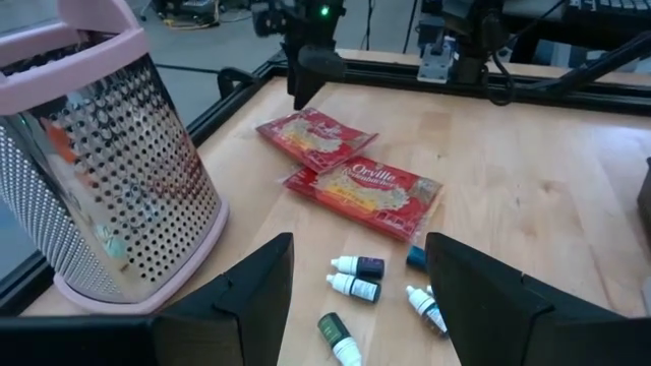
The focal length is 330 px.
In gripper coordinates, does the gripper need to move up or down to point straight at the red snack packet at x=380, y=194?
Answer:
down
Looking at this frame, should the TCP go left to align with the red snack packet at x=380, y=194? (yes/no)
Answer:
no
